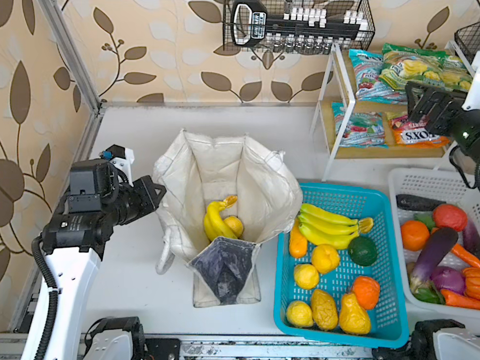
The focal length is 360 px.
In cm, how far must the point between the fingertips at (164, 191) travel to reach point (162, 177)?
3.0
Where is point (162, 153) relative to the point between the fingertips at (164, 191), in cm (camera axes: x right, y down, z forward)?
-0.4, -7.9, 0.0
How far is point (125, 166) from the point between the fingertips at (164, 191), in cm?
11.0
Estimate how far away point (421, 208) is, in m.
0.954
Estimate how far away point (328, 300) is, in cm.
78.6
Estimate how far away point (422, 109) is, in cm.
56.8
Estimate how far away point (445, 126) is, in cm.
56.8
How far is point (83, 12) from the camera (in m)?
1.003
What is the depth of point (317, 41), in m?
0.880
